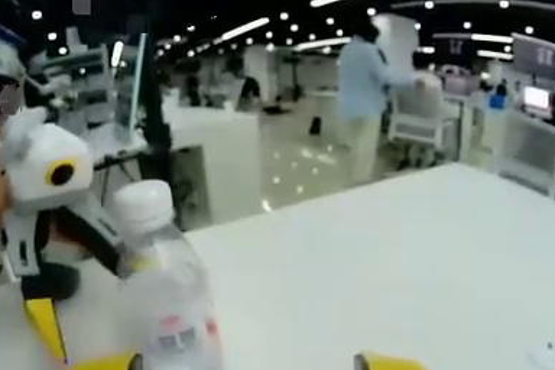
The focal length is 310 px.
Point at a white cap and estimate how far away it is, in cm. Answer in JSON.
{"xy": [145, 211], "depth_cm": 15.8}
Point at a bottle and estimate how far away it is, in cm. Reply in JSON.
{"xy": [168, 308], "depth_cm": 17.1}
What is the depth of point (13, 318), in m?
0.308
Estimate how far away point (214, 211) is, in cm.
202.5
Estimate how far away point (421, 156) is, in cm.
257.5
